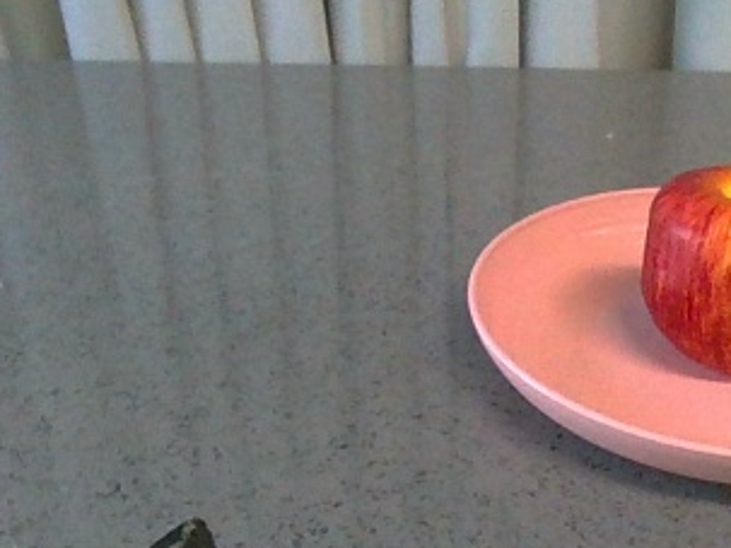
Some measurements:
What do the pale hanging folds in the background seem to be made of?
Fabric, like a curtain
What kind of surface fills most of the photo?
It is a smooth, slightly shiny grey surface with dark speckles.
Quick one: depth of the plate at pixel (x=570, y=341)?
34.2cm
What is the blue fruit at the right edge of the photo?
It's not blue; it's a red and yellow apple.
